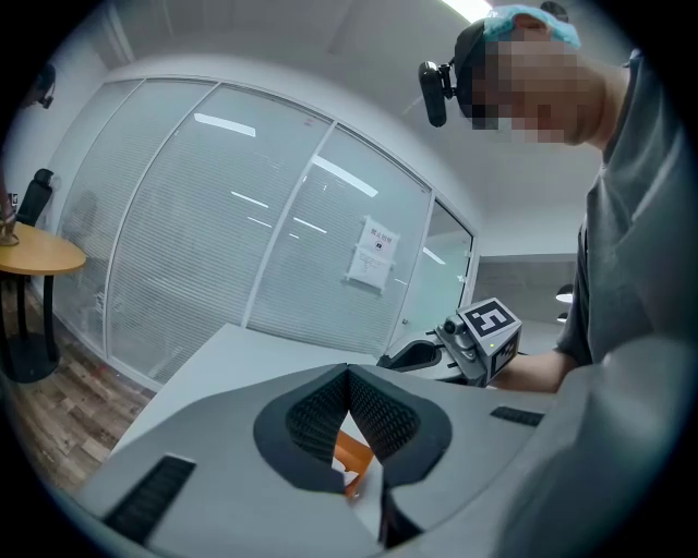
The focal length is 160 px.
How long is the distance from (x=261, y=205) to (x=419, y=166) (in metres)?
1.452

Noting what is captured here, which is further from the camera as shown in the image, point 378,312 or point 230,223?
point 378,312

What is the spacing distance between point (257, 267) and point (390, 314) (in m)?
1.020

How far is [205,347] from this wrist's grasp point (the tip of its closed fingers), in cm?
74.9

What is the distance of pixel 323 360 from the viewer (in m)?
0.822

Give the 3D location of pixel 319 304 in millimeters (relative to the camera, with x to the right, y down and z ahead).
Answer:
(-205, 172, 1058)

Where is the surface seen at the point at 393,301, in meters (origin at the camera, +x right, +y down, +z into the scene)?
(0.343, 0.185, 1.288)

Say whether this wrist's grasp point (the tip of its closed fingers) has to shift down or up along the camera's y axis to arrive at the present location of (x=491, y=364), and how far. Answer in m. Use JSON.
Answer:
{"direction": "down", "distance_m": 0.046}

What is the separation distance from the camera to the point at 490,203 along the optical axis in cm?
185.0

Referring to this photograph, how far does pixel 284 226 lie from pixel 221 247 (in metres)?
0.393

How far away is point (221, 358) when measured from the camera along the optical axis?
1.646 feet

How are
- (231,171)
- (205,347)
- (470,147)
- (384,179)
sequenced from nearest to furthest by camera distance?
(205,347) < (231,171) < (384,179) < (470,147)

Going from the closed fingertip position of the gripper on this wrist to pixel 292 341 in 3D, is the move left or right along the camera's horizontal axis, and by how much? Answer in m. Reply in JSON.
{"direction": "left", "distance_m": 0.350}

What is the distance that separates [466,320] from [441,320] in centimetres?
170.7

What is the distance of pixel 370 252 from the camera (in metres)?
1.178

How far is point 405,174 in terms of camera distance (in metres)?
1.287

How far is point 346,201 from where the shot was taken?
1088 mm

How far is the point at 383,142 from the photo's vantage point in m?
1.185

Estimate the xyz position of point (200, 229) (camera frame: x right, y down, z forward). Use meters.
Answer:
(-0.879, -0.288, 0.744)

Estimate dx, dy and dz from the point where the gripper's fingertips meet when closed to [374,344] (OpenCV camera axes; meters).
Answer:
(0.185, 0.477, 1.136)

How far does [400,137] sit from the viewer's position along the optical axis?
1.257 meters

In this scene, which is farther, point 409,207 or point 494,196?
point 494,196

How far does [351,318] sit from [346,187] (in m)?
0.937

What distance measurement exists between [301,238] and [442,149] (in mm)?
1923

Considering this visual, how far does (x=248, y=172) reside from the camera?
827 millimetres

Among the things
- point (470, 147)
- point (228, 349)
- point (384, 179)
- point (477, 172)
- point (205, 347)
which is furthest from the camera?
point (477, 172)
